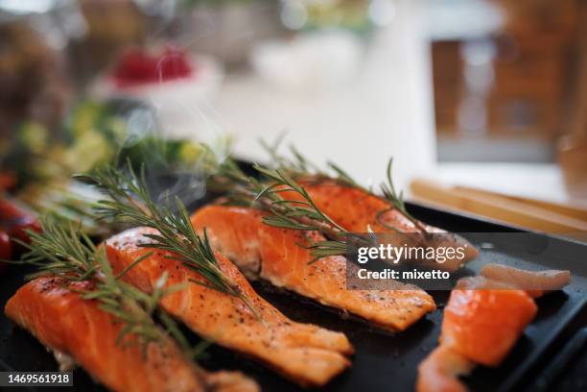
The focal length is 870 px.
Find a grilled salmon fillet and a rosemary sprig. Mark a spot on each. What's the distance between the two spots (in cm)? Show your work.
Grilled salmon fillet: at (232, 314), depth: about 40.5 cm
Rosemary sprig: at (164, 223), depth: about 43.4 cm
Offset in the image plane: about 5.5 cm
Depth offset = 43.4 - 40.5 = 2.9 cm
Distance = sqrt(offset in the image plane^2 + depth offset^2) = sqrt(5.5^2 + 2.9^2) = 6.2 cm
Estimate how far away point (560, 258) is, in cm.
43.9
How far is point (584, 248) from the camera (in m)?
0.432
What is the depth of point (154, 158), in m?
0.555
